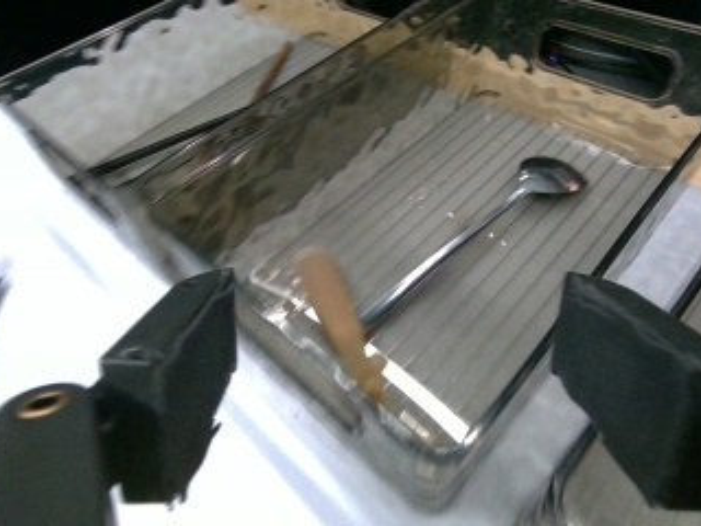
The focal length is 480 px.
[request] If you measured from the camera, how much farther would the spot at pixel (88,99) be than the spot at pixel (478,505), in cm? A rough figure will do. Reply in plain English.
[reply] Subtracting the depth of the spot at pixel (478,505) from that of the spot at pixel (88,99) gives 14 cm.
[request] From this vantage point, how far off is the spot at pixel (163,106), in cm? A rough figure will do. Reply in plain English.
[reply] The spot at pixel (163,106) lies at roughly 36 cm from the camera.
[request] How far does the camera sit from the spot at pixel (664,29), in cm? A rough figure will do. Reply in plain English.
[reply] The range from the camera to the spot at pixel (664,29) is 25 cm.
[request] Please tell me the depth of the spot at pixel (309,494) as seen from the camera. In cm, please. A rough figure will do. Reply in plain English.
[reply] The camera's distance to the spot at pixel (309,494) comes out to 19 cm.
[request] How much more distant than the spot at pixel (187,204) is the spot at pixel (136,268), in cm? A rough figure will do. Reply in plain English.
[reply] Compared with the spot at pixel (187,204), the spot at pixel (136,268) is farther from the lens by 5 cm.
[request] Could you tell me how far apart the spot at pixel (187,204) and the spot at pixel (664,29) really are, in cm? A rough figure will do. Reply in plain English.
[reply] The 3D distance between the spot at pixel (187,204) and the spot at pixel (664,29) comes to 26 cm.
